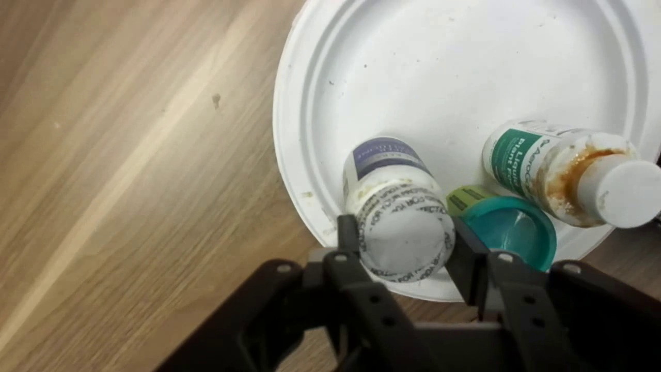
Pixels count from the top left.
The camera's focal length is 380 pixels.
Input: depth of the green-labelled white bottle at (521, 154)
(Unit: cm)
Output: Somewhere near 18.4 centimetres.
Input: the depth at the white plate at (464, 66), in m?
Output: I'd say 0.220 metres.
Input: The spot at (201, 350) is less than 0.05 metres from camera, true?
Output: No.
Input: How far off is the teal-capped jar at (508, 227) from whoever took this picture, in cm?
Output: 18.9 centimetres from the camera.
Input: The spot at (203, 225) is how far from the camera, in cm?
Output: The camera is 24.9 centimetres from the spot at (203, 225).
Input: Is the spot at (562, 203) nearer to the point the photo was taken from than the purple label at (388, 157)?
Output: Yes.
